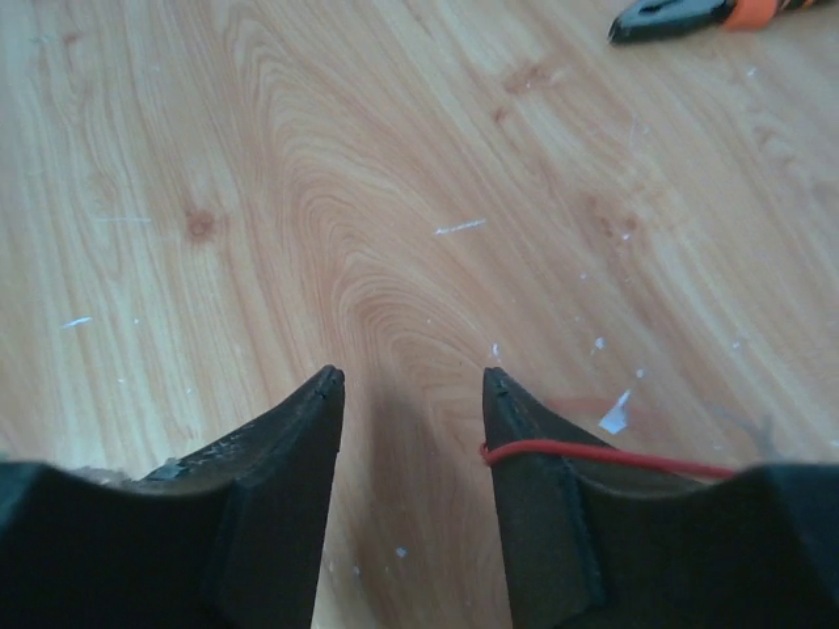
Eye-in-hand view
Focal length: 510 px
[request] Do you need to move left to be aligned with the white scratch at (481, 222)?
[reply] no
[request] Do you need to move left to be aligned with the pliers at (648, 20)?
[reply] no
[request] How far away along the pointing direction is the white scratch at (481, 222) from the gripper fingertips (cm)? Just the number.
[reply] 8.4
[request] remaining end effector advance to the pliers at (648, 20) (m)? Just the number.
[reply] 0.192
